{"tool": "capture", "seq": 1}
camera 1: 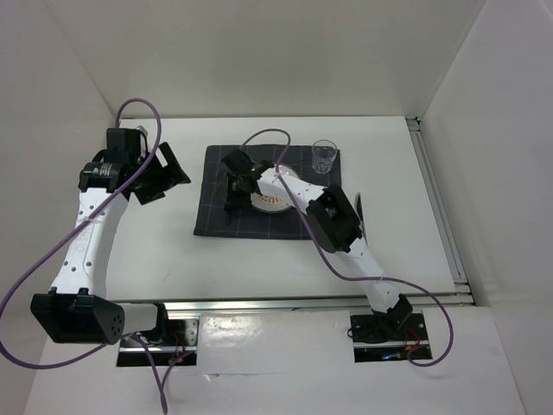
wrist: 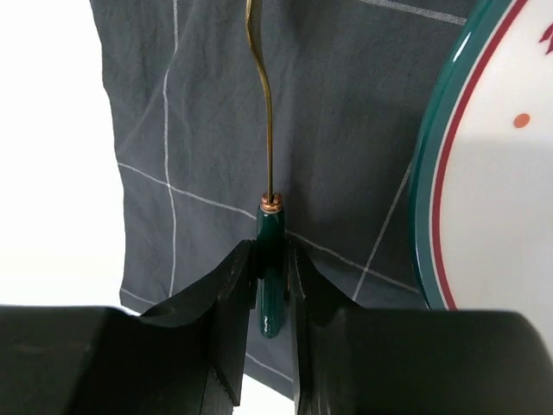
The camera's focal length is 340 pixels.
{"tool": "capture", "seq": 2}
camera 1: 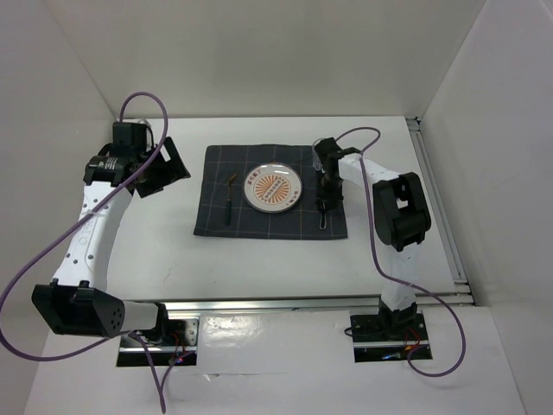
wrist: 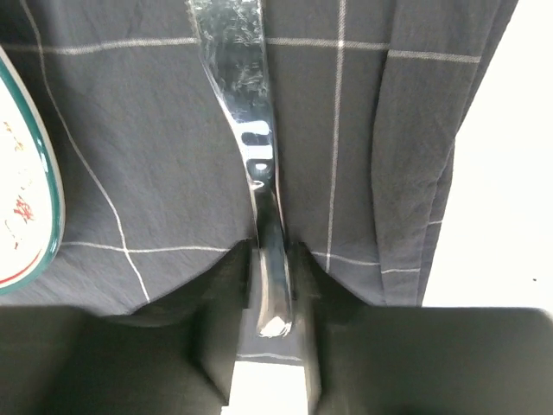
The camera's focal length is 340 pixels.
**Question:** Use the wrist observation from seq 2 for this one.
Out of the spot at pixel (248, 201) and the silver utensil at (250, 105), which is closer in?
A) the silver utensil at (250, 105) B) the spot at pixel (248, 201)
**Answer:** A

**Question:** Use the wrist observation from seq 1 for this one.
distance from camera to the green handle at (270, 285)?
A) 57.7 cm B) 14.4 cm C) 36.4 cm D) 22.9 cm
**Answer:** B

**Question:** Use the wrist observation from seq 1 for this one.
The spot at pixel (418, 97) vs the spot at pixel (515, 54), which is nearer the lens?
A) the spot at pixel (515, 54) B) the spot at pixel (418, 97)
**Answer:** A

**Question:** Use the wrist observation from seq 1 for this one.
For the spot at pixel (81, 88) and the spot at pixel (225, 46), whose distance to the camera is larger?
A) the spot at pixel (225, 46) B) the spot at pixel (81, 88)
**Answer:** B

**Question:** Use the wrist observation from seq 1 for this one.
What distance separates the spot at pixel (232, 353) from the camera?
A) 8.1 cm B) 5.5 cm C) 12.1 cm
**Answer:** A

